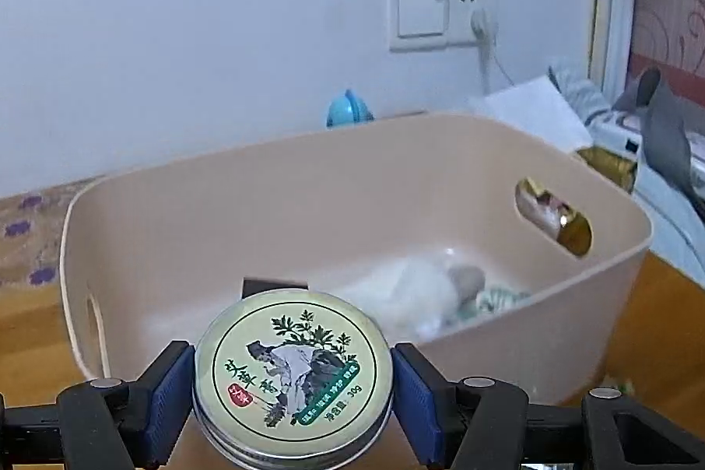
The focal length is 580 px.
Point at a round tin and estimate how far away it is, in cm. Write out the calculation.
Pixel: (292, 369)
Opposite edges: (195, 383), (391, 383)
Apparent size = 391 − 195 = 196 px
True size ≈ 4.6 cm
Depth = focal length × true size / apparent size = 580 × 4.6 / 196 = 13.6 cm
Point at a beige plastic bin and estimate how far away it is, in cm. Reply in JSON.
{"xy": [159, 246], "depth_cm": 37.7}
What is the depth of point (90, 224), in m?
0.33
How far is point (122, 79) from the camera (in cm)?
59.7
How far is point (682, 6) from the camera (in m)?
0.67
